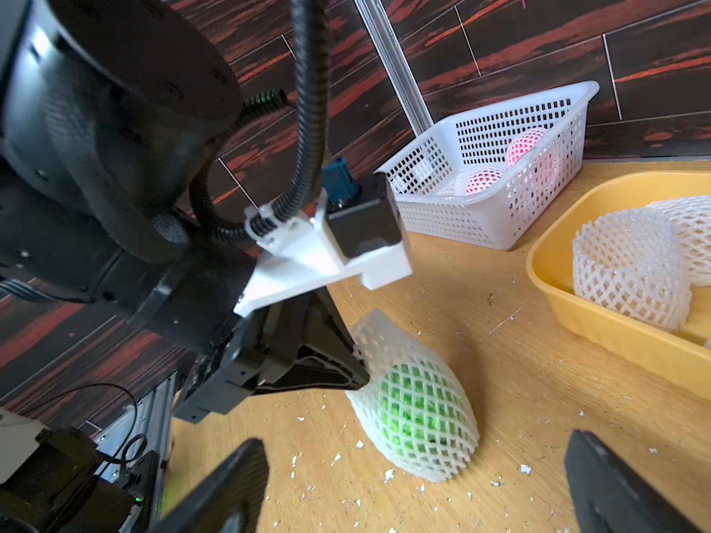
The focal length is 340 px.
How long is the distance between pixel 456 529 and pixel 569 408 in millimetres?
117

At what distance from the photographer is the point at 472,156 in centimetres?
64.6

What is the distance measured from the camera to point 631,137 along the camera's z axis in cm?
41.4

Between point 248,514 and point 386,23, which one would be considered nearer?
point 248,514

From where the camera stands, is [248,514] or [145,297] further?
[145,297]

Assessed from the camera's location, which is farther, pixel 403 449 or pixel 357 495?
pixel 357 495

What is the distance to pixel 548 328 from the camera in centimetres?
29.9

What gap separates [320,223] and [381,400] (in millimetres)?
135

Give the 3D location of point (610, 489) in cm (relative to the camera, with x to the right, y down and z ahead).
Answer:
(6.0, 4.9, 7.1)

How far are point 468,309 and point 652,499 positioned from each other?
0.331 metres

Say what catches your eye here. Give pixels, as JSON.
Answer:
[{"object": "white foam net", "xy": [414, 415]}]

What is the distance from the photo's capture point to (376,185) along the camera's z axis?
0.489 ft

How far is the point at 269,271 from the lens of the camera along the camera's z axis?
0.175 m

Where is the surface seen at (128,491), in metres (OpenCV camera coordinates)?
(-0.284, 0.268, 0.490)

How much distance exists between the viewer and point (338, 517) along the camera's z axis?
296mm

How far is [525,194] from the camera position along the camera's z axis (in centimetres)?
38.2

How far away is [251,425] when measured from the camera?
472mm

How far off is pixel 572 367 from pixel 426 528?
0.538ft
